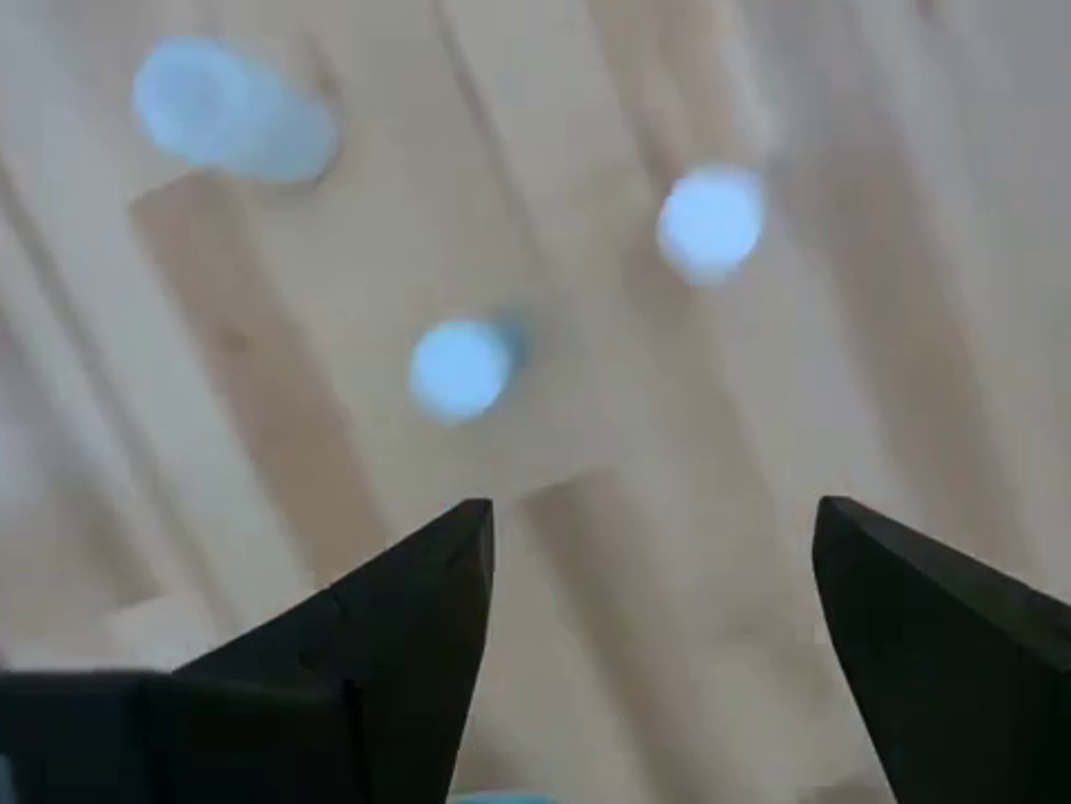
Input: From end to end, how long is the tiny white bottle at [228, 115], in m?
Output: 0.066
Input: How much jaw opening does the tiny white bottle at [228, 115] require, in m?
Output: 0.033
